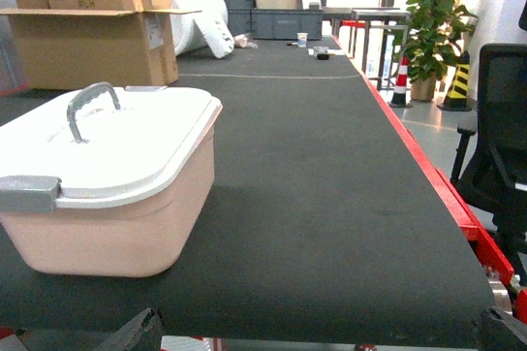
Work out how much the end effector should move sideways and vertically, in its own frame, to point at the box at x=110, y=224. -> left by 19.3 cm, down by 12.8 cm
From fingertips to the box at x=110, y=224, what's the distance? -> 36.2 cm
